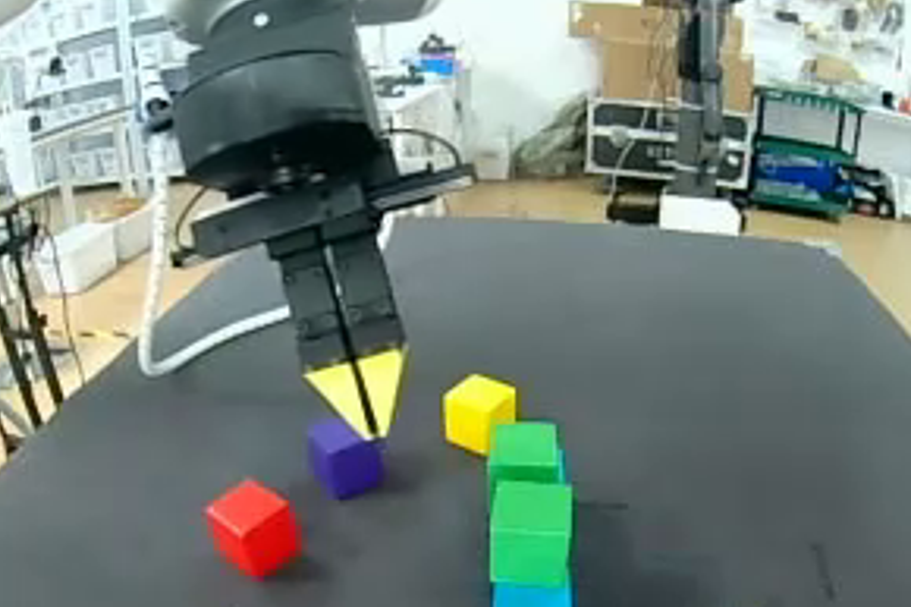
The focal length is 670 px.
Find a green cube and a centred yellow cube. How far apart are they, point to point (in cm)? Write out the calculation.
Green cube: pixel (529, 511), depth ≈ 25.0 cm
Centred yellow cube: pixel (482, 400), depth ≈ 37.5 cm
Offset across the image ≈ 4.7 cm
Depth offset = 37.5 − 25.0 = 12.5 cm
Straight-line distance = √(offset across the image² + depth offset²) = √(4.7² + 12.5²) = 13.4 cm
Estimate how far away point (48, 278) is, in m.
2.551
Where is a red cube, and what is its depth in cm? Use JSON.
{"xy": [249, 520], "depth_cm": 28.4}
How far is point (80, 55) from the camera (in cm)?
381.6
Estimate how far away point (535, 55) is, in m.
3.883
